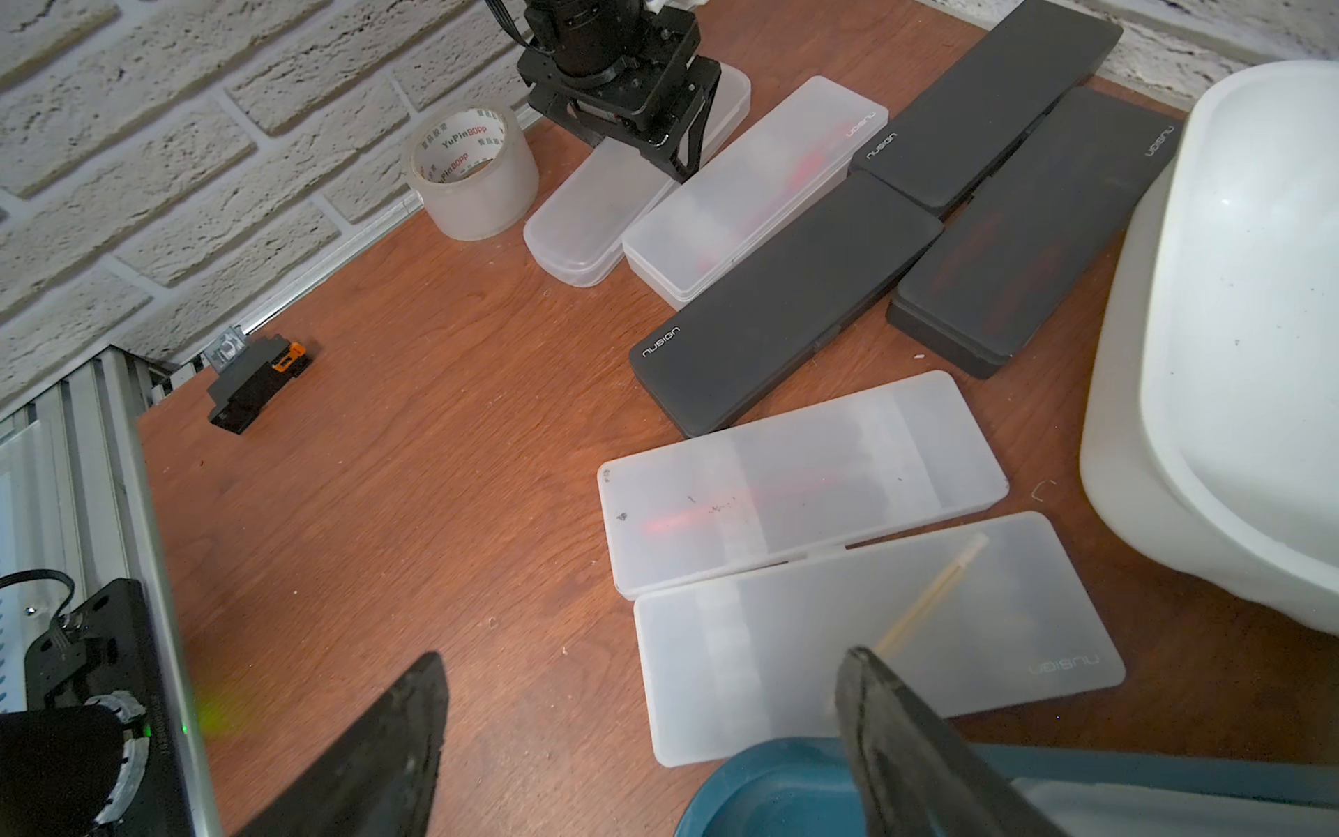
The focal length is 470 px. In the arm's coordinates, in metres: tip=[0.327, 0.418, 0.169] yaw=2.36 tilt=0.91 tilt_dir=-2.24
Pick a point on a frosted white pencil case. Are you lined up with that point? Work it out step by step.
Frosted white pencil case: pixel (586, 217)
Going straight down, the gripper lands at: (693, 660)
Error right in the image ≈ -0.069 m
Error up in the image ≈ 0.271 m
Image right, in the arm's axes = (cos(yaw), sin(yaw)) = (cos(2.36), sin(2.36)) = (-0.710, 0.704)
Image up, in the arm's axes = (-sin(yaw), cos(yaw)) = (-0.704, -0.710)
Move = error right * image right + error up * image up = -0.069 * (-0.710, 0.704) + 0.271 * (-0.704, -0.710) = (-0.142, -0.241) m
New position = tip + move = (0.327, 0.418) + (-0.142, -0.241) = (0.185, 0.177) m
Length of the move = sqrt((-0.142)^2 + (-0.241)^2) = 0.280 m
Lined up (within 0.02 m)? 0.280 >= 0.02, so no
